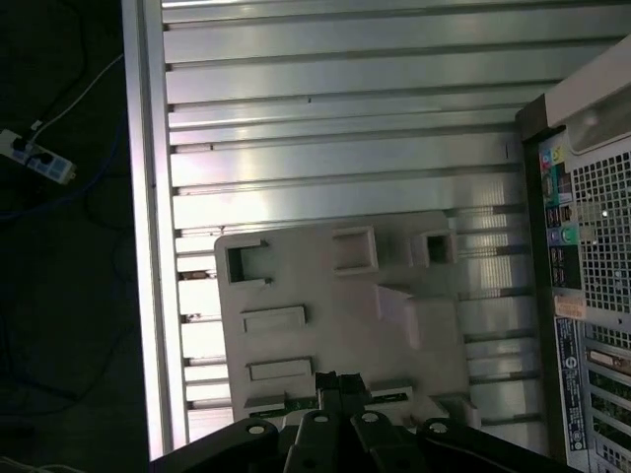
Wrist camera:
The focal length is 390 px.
Seen from the camera, the point at (221, 76) lies at a depth of 37 cm.
Seen from the camera, the point at (248, 212) lies at a depth of 36 cm.
Seen from the camera, the point at (26, 184) lies at a depth of 117 cm.
Seen from the camera, the point at (172, 156) lies at a depth of 36 cm.
